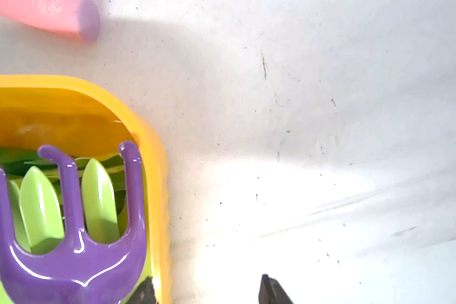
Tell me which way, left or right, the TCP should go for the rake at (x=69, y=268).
Left
